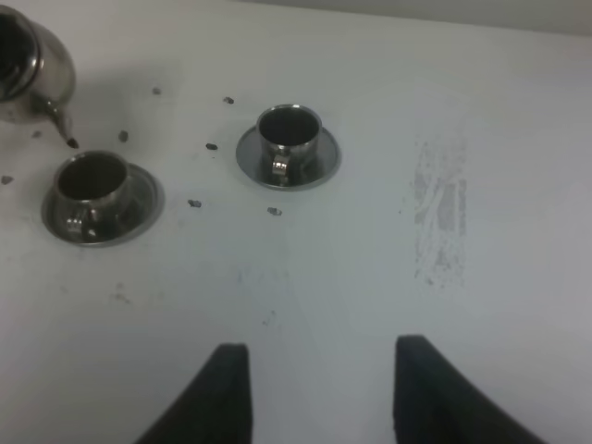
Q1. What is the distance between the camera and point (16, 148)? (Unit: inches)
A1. 20.8 inches.

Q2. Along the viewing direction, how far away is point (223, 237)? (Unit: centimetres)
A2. 46.2 centimetres.

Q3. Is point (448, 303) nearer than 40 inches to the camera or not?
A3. Yes.

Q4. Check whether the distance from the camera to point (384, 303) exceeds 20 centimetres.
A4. Yes.

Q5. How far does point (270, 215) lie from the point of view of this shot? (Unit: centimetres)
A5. 47.7 centimetres.

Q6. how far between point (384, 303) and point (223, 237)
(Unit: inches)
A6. 5.6 inches.

